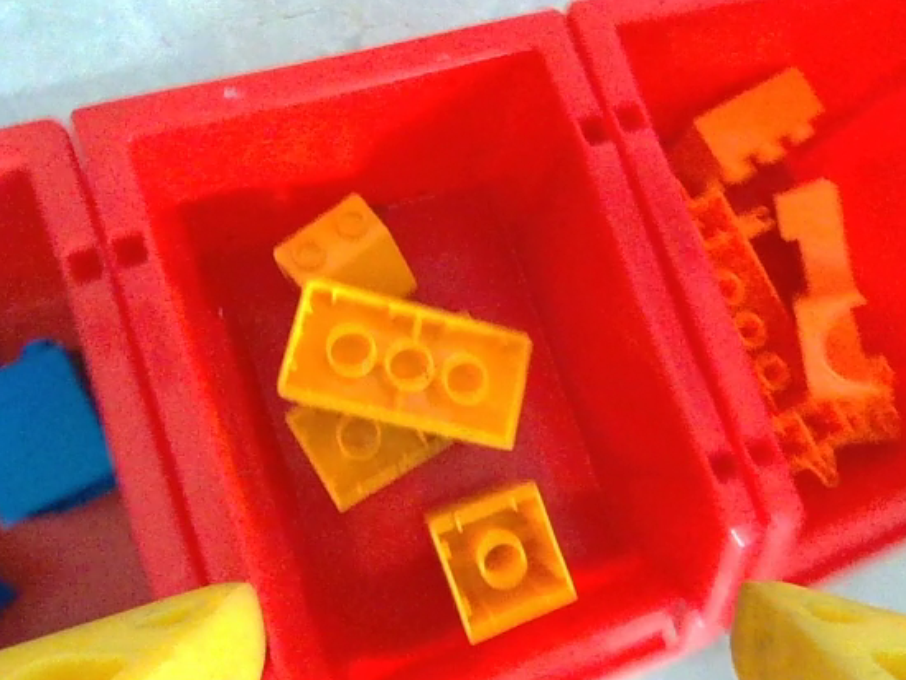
Prompt: relative to the yellow lego near (495,540), is the yellow brick near (348,247) left or right in the picture?
Response: left

Prompt: do the fingertips undershoot the yellow brick near (348,247) when the gripper goes 30cm forward? Write 1 for yes and 0 for no.
Response: 0

Prompt: Assuming the gripper does not move, does the blue lego near (42,455) need to slide leftward to line up with it? Write 1 for yes and 0 for no.
Response: 0

Prompt: Hey, in this wrist-cam shot, is the blue lego near (42,455) down or up from the yellow brick near (348,247)?
Response: down

